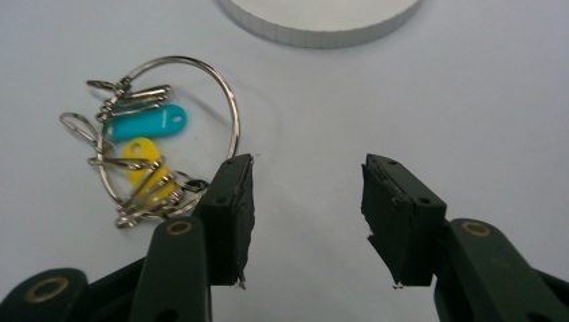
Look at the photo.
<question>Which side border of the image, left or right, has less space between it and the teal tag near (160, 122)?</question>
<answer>left</answer>
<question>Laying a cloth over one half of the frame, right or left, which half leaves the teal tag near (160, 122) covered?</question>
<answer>left</answer>
